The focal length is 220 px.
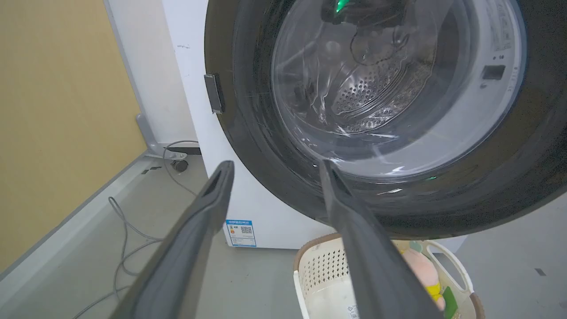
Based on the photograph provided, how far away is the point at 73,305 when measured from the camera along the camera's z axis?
517mm

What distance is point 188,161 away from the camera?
1063 millimetres

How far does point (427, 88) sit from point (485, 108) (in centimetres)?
9.8

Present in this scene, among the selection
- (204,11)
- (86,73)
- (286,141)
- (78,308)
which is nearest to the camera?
(204,11)

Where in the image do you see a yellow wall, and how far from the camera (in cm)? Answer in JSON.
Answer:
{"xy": [53, 110], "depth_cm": 62.4}

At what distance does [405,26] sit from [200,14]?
0.312 metres

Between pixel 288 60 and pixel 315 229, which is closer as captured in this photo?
pixel 288 60

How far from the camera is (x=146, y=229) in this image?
0.723 metres

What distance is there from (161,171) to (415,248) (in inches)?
40.40

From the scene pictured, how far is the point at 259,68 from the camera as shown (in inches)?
13.40

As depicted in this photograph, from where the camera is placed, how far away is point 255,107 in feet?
1.192

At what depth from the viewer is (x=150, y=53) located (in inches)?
33.71

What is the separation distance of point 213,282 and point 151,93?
2.690 ft

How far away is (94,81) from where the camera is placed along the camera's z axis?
0.744m

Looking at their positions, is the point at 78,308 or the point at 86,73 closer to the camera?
the point at 78,308

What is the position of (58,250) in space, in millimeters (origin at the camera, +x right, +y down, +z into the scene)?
(-710, 308, 649)

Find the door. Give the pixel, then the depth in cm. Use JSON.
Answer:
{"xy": [262, 133], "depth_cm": 37.9}

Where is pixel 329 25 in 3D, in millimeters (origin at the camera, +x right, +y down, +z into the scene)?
(75, -201, 336)

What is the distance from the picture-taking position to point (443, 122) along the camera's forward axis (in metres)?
0.378
